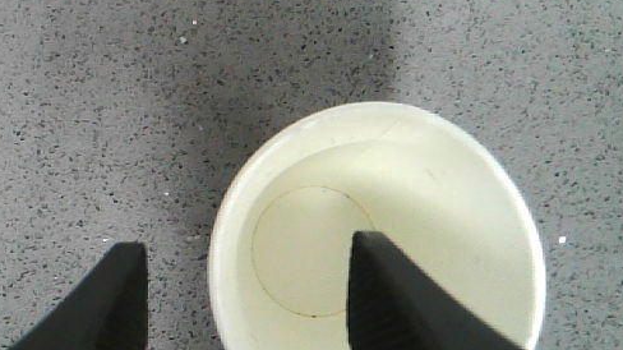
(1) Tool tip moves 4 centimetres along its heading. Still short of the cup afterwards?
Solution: yep
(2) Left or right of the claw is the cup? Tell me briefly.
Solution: Compared with the jaws, the cup is off to the right.
